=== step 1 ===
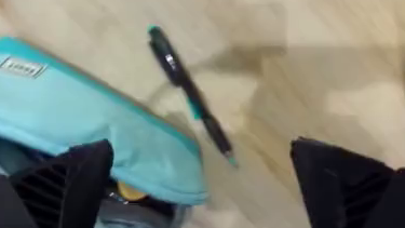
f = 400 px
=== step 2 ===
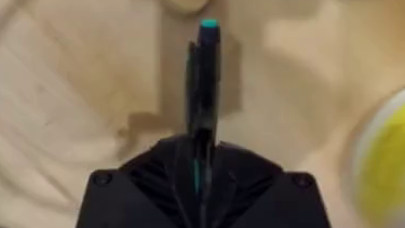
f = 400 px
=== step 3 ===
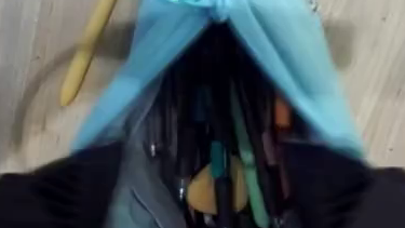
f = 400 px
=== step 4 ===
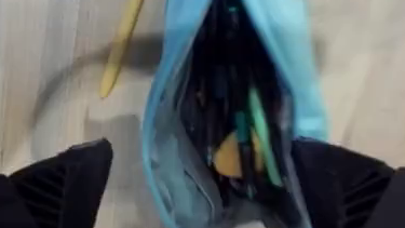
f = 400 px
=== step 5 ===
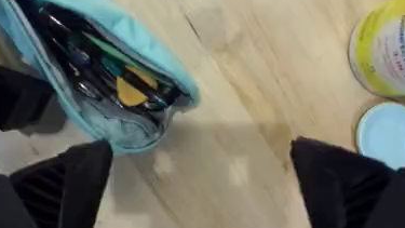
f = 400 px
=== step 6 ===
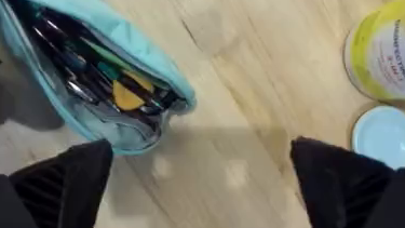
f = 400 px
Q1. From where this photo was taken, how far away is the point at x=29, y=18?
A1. roughly 0.363 m

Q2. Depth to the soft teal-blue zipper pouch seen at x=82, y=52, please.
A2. roughly 0.381 m

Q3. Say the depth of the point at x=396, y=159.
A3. roughly 0.455 m

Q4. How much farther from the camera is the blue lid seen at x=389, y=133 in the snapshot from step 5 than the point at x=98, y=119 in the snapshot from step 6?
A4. 0.087 m

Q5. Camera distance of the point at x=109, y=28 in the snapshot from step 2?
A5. roughly 0.207 m

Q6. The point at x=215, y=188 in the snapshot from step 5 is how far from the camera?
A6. roughly 0.437 m

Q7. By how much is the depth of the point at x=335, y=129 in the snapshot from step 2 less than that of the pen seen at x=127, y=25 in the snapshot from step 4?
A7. 0.046 m

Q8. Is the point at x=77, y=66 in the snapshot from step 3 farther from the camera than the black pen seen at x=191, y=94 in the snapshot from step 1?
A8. no

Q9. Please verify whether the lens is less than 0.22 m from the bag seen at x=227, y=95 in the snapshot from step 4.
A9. no

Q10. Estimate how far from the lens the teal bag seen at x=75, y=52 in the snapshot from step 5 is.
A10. roughly 0.381 m

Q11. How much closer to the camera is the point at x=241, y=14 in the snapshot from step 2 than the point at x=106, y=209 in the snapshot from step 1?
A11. 0.120 m

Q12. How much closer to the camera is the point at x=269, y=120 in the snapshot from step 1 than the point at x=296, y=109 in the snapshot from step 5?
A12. 0.091 m

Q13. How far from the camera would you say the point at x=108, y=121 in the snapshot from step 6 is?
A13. roughly 0.369 m

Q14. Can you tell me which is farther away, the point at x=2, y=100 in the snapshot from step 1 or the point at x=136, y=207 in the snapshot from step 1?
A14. the point at x=136, y=207 in the snapshot from step 1

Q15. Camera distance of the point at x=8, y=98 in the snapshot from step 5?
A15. roughly 0.294 m

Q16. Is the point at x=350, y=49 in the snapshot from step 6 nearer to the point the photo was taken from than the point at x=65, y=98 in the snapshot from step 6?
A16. no

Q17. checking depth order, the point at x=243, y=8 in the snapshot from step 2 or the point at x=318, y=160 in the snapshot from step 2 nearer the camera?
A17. the point at x=243, y=8 in the snapshot from step 2

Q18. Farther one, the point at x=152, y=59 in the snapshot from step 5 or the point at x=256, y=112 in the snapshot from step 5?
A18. the point at x=256, y=112 in the snapshot from step 5

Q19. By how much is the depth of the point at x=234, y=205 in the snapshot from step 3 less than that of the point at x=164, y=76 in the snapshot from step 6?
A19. 0.082 m

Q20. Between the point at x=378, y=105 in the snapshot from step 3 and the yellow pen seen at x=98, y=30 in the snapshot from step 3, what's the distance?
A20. roughly 0.191 m

